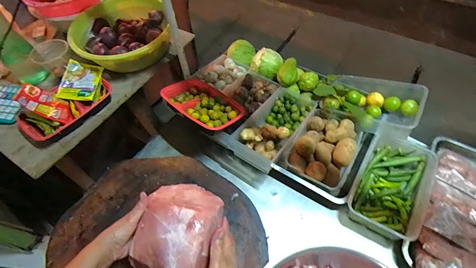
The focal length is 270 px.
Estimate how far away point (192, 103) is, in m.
0.73
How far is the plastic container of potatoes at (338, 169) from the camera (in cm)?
76.2
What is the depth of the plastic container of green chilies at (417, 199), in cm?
72.3
